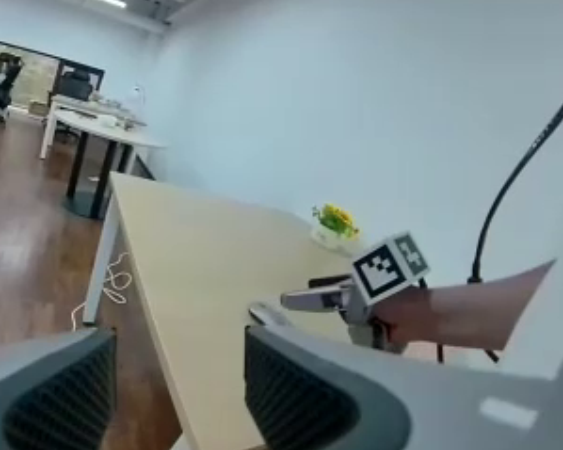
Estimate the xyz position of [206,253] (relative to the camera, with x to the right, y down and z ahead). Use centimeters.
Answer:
(-18.6, 7.4, 70.5)

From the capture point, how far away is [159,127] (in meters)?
3.561

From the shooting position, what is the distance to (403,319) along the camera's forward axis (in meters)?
0.374

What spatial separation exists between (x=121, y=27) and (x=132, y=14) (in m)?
0.405

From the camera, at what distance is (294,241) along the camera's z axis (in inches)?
45.35

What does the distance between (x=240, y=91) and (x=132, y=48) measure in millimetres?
3990

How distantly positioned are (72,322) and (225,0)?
343.6 cm

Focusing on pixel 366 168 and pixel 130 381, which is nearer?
pixel 130 381

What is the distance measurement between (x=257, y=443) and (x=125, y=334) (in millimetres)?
1204

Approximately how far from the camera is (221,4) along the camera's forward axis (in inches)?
105.06

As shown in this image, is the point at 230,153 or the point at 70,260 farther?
the point at 230,153

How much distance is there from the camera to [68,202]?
1.975m

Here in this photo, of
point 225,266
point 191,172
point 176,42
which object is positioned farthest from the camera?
point 176,42

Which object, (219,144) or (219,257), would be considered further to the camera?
(219,144)

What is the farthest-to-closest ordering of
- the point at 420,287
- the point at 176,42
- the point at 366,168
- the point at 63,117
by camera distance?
the point at 176,42 > the point at 63,117 > the point at 366,168 > the point at 420,287

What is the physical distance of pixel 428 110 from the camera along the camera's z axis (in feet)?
3.792

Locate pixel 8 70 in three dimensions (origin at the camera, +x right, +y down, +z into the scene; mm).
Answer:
(-3597, -2160, 2342)

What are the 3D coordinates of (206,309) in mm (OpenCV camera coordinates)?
(-130, 157, 499)

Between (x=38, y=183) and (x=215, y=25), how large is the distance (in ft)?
8.447

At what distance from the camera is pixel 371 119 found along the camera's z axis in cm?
135.4

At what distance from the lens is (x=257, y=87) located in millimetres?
2037

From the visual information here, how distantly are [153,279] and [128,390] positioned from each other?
0.834 meters

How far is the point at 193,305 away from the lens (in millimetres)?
490
